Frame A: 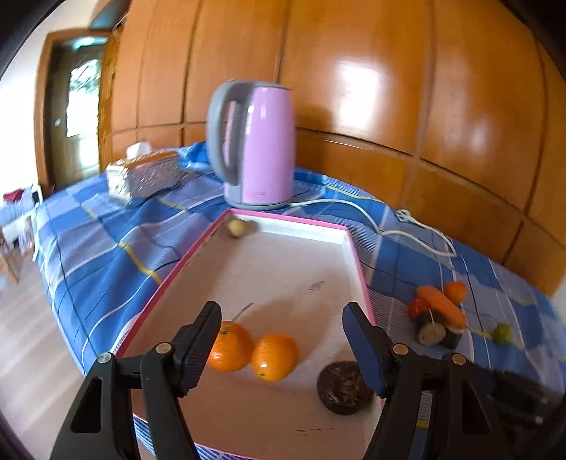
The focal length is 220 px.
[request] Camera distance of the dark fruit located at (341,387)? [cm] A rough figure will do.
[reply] 12
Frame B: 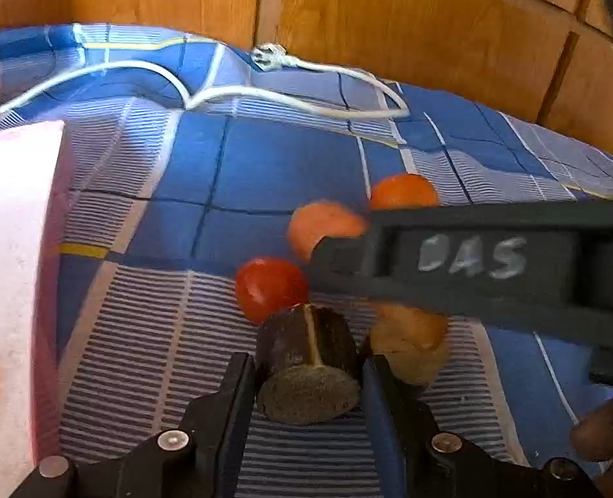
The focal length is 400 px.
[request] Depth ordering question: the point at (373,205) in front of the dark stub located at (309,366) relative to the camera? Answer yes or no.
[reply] No
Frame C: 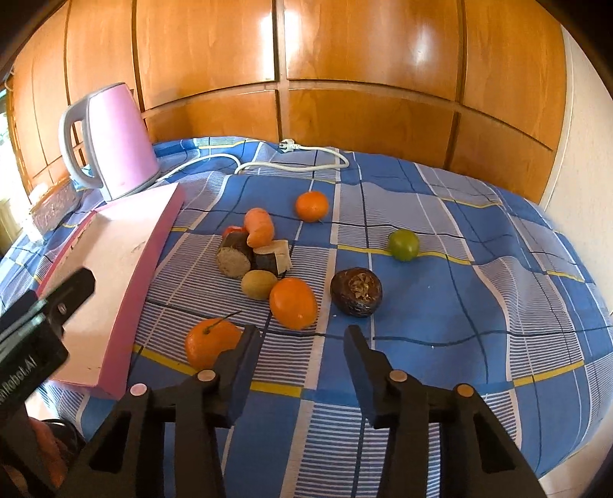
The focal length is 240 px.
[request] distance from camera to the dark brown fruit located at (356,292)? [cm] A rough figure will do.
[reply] 17
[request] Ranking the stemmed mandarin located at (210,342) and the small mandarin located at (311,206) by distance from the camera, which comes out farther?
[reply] small mandarin
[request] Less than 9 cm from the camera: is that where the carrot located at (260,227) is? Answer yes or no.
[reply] No
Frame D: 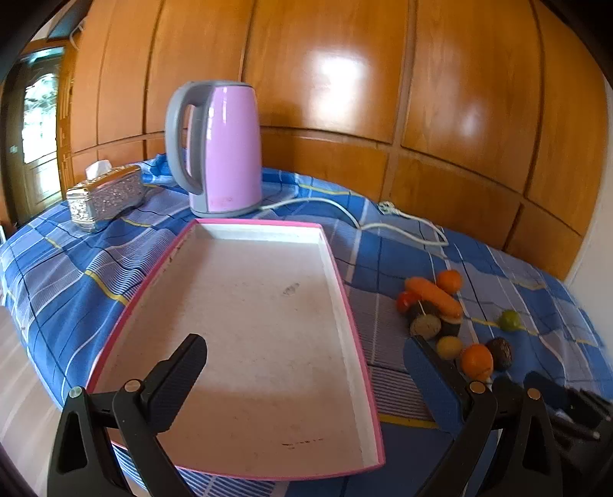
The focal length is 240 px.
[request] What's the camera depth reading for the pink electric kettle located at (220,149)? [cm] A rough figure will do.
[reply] 32
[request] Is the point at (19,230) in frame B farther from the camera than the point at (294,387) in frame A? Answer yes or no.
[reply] Yes
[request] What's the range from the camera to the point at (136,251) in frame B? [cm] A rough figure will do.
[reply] 18
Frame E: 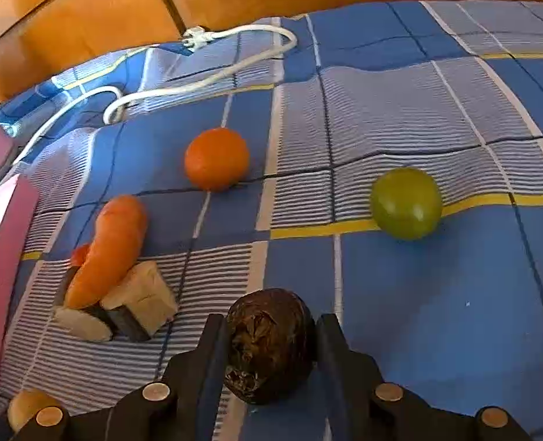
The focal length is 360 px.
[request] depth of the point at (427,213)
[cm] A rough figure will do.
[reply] 14
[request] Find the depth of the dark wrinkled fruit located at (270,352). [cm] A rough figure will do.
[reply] 11
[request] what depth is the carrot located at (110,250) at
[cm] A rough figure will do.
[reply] 15
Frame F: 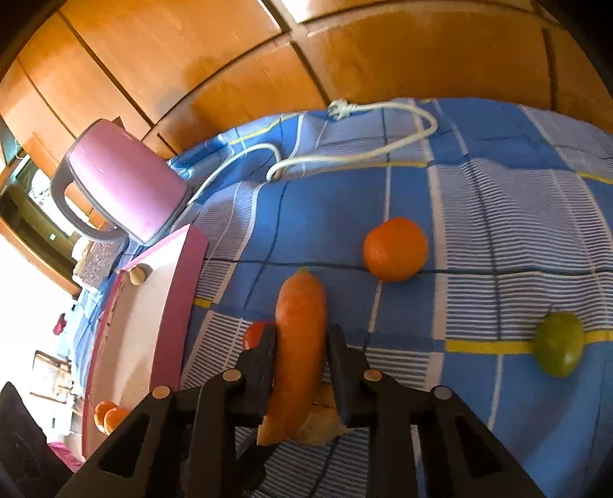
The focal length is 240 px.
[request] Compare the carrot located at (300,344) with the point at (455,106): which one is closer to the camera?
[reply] carrot located at (300,344)
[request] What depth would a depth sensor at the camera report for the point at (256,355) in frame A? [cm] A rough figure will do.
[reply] 13
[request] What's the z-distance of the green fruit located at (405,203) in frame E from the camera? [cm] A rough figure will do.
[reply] 14
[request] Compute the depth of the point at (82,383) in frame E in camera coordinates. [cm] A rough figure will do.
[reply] 15
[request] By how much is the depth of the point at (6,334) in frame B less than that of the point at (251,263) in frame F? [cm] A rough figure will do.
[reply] 8
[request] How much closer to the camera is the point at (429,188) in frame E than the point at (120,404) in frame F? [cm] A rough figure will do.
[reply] 3
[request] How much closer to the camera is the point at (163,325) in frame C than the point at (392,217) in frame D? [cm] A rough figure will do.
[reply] 31
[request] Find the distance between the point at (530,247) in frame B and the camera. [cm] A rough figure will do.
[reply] 5
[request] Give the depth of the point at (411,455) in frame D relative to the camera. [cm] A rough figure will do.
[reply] 11
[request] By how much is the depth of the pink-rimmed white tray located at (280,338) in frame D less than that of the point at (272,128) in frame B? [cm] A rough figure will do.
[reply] 8
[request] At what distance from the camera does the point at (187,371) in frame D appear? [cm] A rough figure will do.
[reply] 8
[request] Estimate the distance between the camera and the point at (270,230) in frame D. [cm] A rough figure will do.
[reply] 33
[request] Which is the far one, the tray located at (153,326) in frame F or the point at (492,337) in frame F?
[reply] tray located at (153,326) in frame F
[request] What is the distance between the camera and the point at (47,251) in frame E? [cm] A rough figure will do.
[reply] 23
